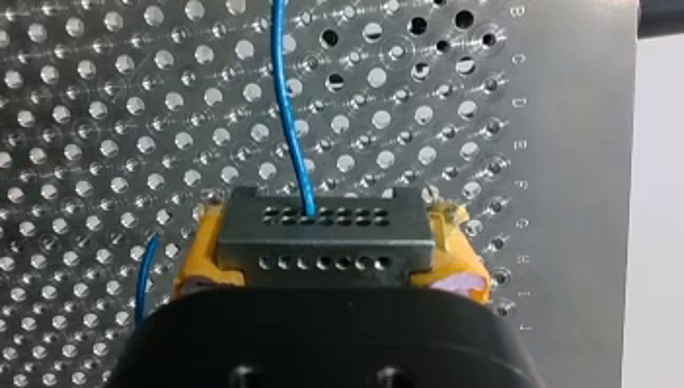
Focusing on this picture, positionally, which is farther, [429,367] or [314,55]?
[314,55]

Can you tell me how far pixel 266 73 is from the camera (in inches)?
11.07

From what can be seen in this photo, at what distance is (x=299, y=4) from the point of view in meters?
0.270

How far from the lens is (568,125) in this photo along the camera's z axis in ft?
0.977

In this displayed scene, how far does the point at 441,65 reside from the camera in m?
0.284

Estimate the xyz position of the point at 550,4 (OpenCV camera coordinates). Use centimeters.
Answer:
(9.7, -8.8, 27.8)

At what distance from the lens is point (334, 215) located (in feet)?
0.402

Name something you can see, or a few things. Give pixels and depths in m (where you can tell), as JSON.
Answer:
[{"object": "blue cable", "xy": [281, 78]}, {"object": "connector", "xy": [322, 236], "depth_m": 0.116}]

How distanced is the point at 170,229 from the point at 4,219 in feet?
0.306

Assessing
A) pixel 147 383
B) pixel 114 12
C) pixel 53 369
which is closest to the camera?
pixel 147 383

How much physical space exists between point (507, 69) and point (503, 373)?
23.7 centimetres

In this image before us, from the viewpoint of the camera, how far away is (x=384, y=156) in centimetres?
30.2

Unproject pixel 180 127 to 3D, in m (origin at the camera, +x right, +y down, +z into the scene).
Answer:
(-0.081, -0.033, 0.293)

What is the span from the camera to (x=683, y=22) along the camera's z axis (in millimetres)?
288

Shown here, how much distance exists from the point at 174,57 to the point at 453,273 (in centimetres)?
21.0

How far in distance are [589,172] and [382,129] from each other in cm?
10.9

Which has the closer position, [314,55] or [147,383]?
[147,383]

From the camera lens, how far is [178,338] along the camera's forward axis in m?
0.080
